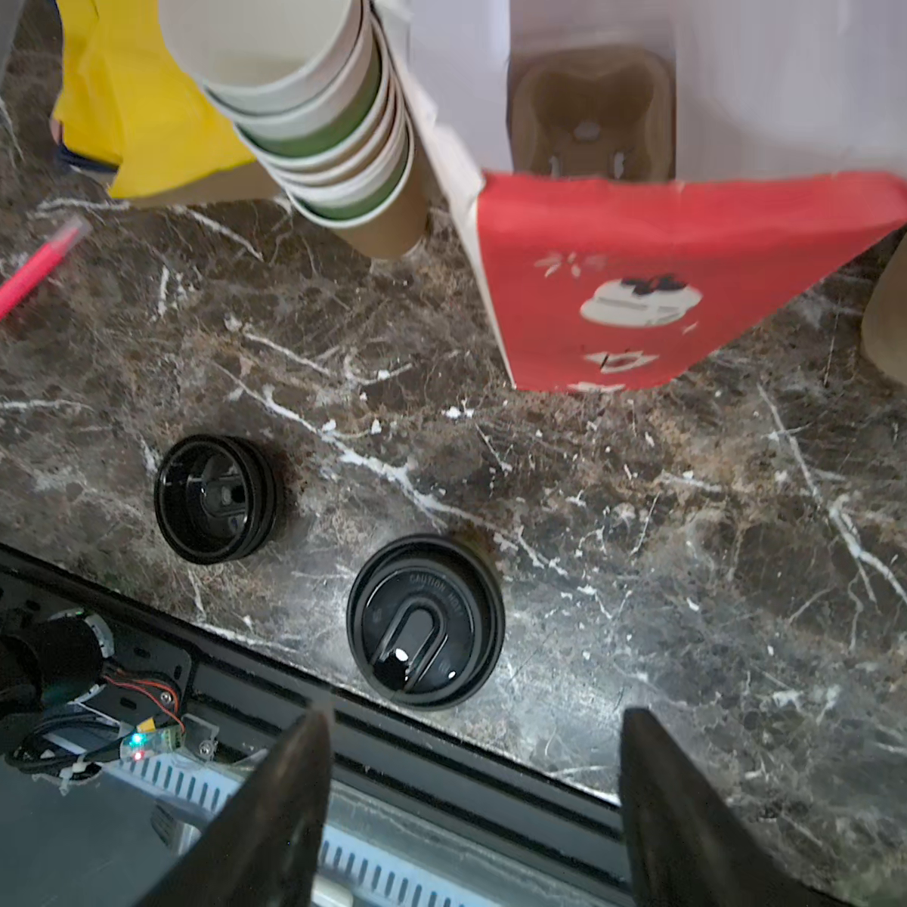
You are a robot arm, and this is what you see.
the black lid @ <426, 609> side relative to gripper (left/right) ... Left
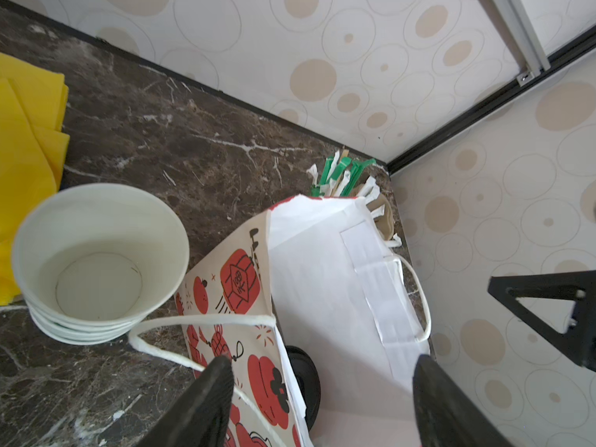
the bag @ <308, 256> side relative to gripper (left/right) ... Left
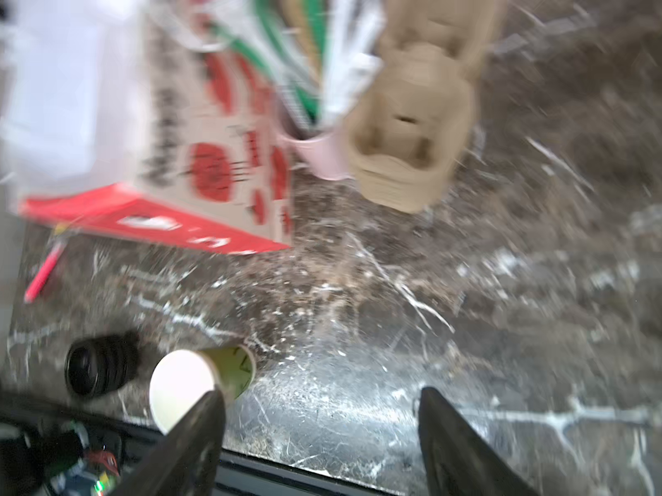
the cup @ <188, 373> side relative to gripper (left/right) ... Left
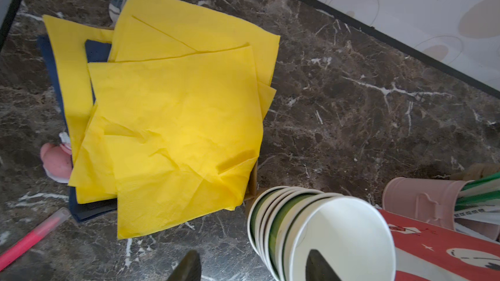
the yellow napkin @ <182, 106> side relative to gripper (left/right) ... Left
